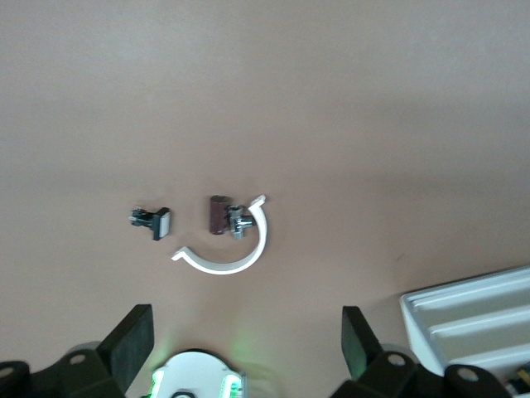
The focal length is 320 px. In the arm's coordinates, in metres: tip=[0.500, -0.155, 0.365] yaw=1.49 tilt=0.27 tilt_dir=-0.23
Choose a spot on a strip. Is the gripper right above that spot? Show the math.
Strip: at (228, 264)
Going straight down, the gripper lands at: (270, 159)
Gap right in the picture ~ -0.080 m
Gap up in the picture ~ -0.194 m
Picture right, in the arm's axes = (cos(yaw), sin(yaw)) = (cos(1.49), sin(1.49)) = (0.081, 0.997)
Picture up, in the arm's axes = (-sin(yaw), cos(yaw)) = (-0.997, 0.081)
Move = gap right * picture right + gap up * picture up = -0.080 * (0.081, 0.997) + (-0.194) * (-0.997, 0.081) = (0.187, -0.095) m
Goal = tip + move = (0.500, -0.155) + (0.187, -0.095) = (0.687, -0.250) m
Length of the move = sqrt(0.187**2 + (-0.095)**2) = 0.210 m
Lined up (within 0.02 m)? 0.210 >= 0.02, so no
